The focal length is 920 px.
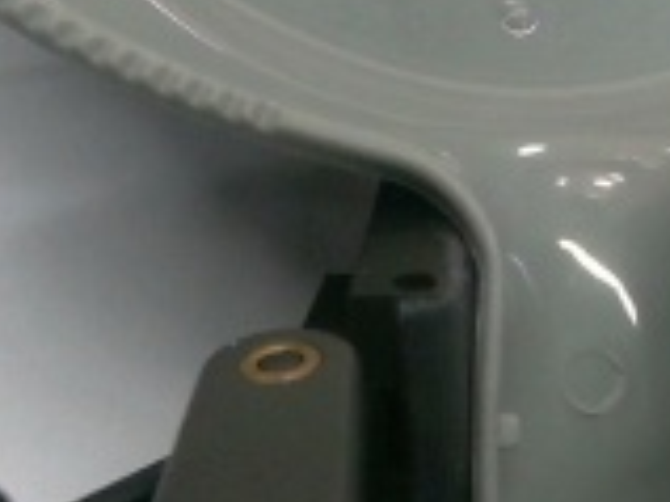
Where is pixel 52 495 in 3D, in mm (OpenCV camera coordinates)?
(-34, 30, 121)

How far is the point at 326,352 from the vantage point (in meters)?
0.081

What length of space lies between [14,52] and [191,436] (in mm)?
85

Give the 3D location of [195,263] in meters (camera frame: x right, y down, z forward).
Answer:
(-0.018, 0.002, 0.131)

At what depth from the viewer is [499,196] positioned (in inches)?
3.86

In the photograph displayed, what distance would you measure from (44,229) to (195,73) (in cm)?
4.7

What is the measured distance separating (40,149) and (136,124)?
13 millimetres

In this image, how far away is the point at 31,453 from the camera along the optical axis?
0.123m

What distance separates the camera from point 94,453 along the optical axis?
0.123m

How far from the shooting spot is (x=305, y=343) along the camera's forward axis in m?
0.083

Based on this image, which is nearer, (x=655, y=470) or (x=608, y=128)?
(x=655, y=470)

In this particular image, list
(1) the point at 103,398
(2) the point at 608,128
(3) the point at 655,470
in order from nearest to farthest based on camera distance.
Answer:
(3) the point at 655,470, (2) the point at 608,128, (1) the point at 103,398

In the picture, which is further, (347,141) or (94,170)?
(94,170)

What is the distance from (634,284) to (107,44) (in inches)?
2.20

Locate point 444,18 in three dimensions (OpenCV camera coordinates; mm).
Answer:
(14, -30, 119)

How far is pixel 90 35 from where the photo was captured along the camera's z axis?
3.65 inches

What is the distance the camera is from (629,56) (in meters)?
0.117

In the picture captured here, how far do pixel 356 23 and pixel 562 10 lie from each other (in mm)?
27

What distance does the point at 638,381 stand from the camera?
88 mm

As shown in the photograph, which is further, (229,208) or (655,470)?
(229,208)

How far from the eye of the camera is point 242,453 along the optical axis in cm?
7.0

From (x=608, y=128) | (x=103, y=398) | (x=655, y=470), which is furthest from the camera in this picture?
(x=103, y=398)

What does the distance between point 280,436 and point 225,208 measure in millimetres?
66
